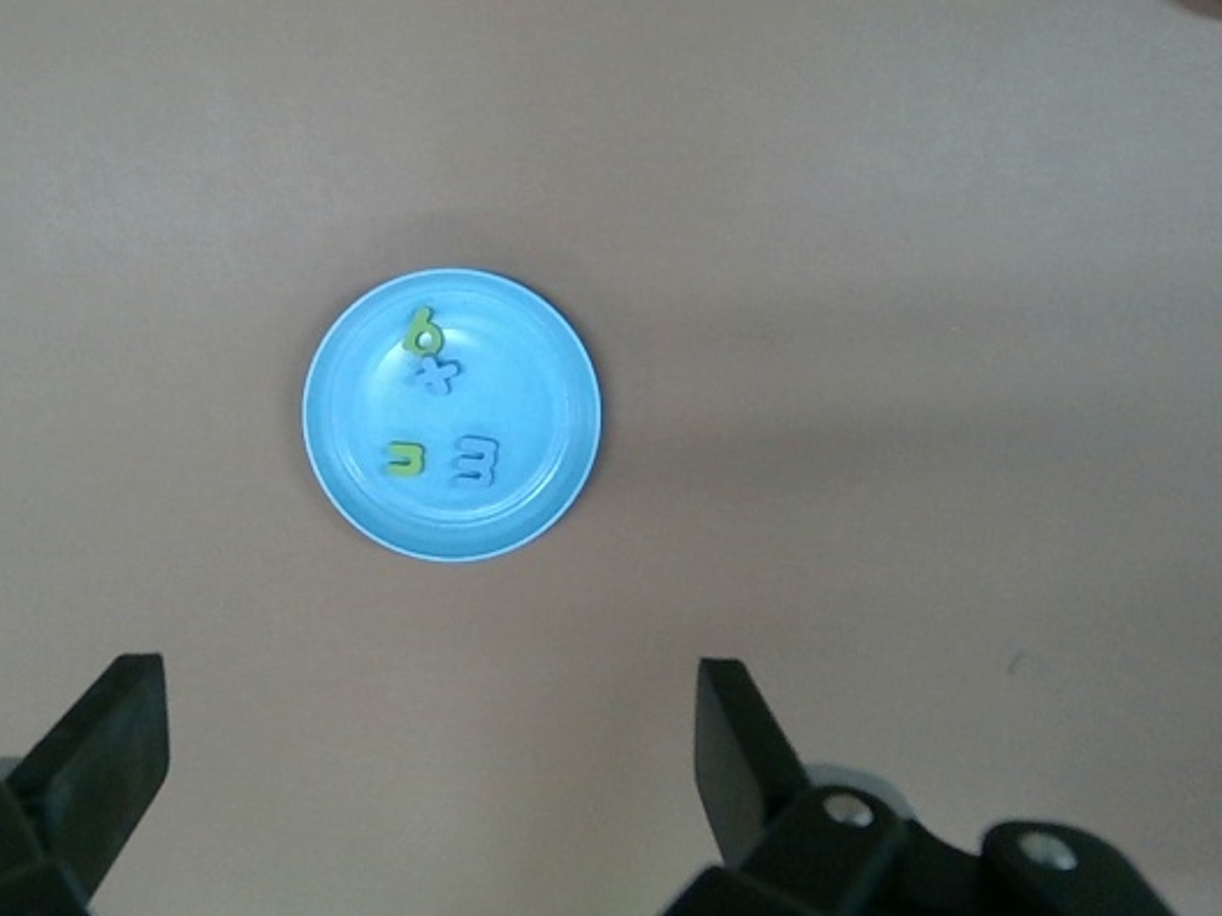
the plate real width: 201mm
